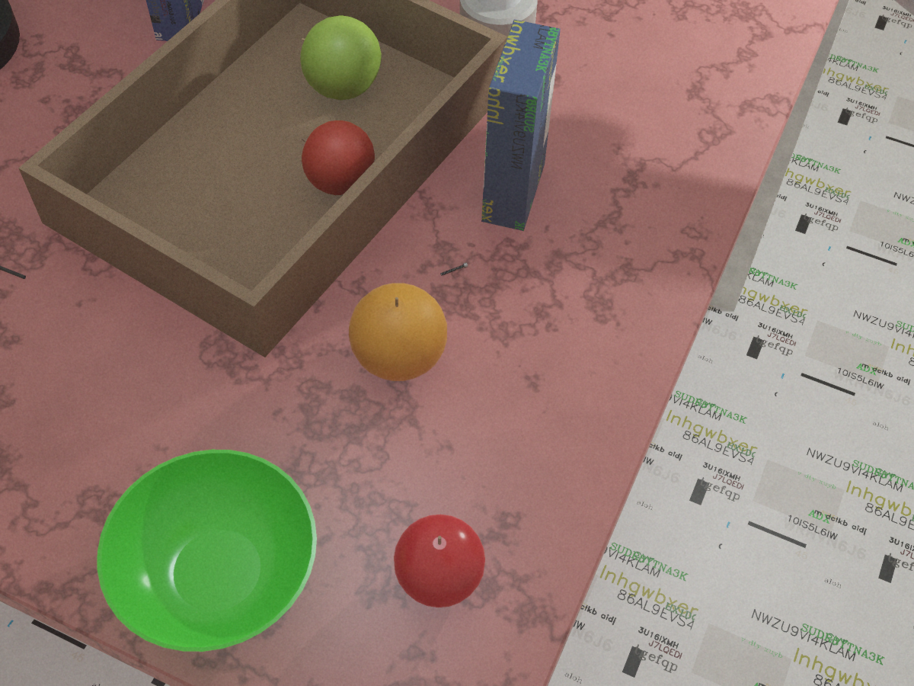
Tell me the distance from the viewpoint to the bowl at (206, 550). Answer in m. Use a full sentence. In this image, the depth of the bowl at (206, 550) is roughly 0.90 m.
Which of the point at (837, 678) and the box at (519, 123) is at the greater distance from the camera? Use a full sentence. Seen from the camera, of the point at (837, 678) and the box at (519, 123) the further one is the point at (837, 678).
Distance to the point at (145, 682) exceeds distance to the point at (234, 501) by how much? Answer in m. Use a full sentence. The additional distance from the camera to the point at (145, 682), beyond the point at (234, 501), is 0.57 m.
Of the point at (815, 293) and the point at (415, 27), which one is farther from the camera? Use a full sentence. In this photo, of the point at (415, 27) and the point at (815, 293), the more distant one is the point at (815, 293).
Please report the distance between the lens and the point at (860, 488). Answer in m. Use a full sentence. The photo places the point at (860, 488) at a depth of 1.65 m.
I want to know how far the point at (260, 28) is from the camera. Answer in m. Use a full sentence. In camera coordinates, the point at (260, 28) has a depth of 1.21 m.
What's the spatial distance between the box at (519, 123) and the point at (815, 293)? Answer in m. Use a full sentence. The straight-line distance between the box at (519, 123) and the point at (815, 293) is 1.01 m.
